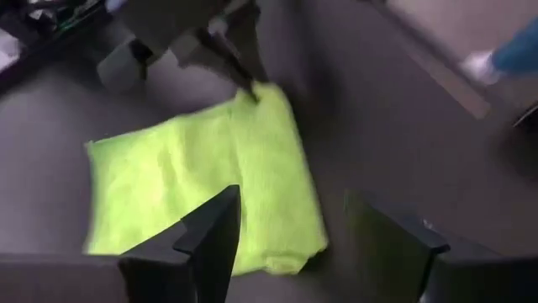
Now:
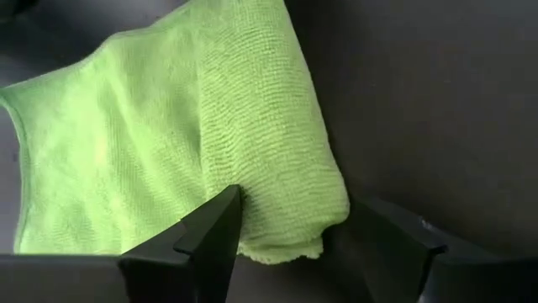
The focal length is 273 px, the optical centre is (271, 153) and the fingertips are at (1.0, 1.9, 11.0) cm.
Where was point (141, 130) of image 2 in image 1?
[191, 184]
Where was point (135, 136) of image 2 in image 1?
[185, 188]
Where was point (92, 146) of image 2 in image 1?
[151, 189]
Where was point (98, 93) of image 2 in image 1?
[159, 153]
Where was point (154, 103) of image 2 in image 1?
[202, 167]
